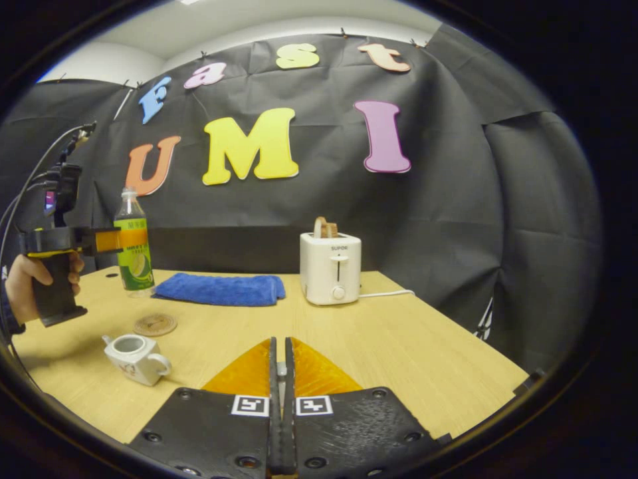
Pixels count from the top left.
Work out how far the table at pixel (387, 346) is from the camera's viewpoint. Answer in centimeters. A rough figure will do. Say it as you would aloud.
Twenty-nine centimetres
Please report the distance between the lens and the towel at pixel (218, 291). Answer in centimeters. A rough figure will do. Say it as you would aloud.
Forty-nine centimetres
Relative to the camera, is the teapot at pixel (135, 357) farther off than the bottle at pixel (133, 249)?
No
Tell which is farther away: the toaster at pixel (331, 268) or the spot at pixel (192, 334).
The toaster at pixel (331, 268)
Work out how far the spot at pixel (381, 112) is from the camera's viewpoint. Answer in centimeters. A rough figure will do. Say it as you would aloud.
Fifty-six centimetres
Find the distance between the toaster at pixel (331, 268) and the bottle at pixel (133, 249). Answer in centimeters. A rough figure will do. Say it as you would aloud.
Thirty-eight centimetres
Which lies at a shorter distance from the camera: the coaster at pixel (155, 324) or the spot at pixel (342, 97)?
The coaster at pixel (155, 324)
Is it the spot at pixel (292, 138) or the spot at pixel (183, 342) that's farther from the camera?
The spot at pixel (292, 138)
